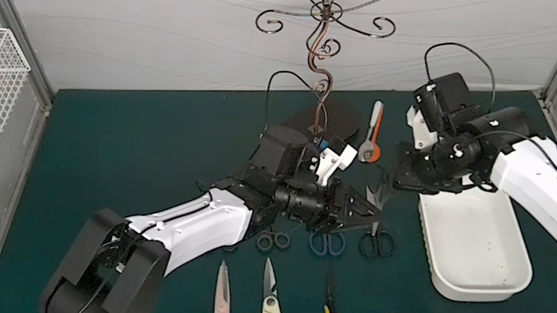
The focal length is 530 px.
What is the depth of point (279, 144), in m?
0.733
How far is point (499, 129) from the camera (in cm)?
59.2
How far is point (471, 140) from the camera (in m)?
0.599
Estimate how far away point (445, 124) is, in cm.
65.5
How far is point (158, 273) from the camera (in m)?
0.503
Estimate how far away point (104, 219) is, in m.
0.537
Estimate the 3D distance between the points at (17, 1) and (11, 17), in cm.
3.5
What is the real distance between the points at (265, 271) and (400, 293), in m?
0.240
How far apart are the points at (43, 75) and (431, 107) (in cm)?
91.2
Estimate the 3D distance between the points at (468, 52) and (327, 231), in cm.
32.1
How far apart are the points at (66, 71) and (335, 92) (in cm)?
61.2
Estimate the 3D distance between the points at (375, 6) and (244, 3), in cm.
29.7
